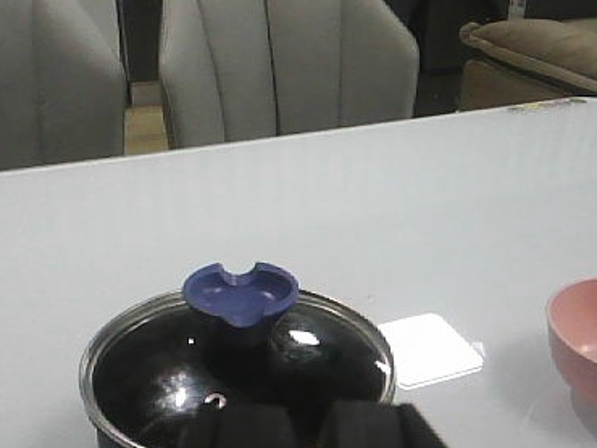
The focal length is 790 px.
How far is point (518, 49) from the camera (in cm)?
181.0
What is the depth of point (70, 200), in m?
0.817
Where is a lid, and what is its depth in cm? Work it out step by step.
Pixel: (168, 356)
Endpoints: (83, 362), (392, 366)
Apparent span = sqrt((392 - 83)^2 + (366 - 362)^2) = 309 px
Physical span ≈ 17.0 cm
Distance from the camera = focal length * physical span / apparent span = 790 * 17.0 / 309 = 43.5 cm
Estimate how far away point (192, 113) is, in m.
1.292
